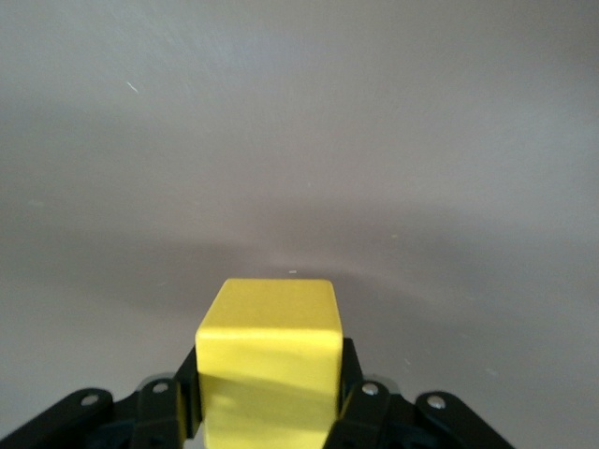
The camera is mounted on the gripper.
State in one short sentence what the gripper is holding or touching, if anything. The gripper is holding a yellow block.
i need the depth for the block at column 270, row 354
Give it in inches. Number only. 4.9
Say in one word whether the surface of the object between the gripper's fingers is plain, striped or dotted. Plain
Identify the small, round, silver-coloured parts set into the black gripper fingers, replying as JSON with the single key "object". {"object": "screws"}
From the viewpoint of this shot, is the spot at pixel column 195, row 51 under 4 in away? no
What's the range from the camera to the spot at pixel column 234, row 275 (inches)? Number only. 8.8
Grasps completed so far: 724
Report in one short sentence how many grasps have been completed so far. So far, 724 grasps have been completed.
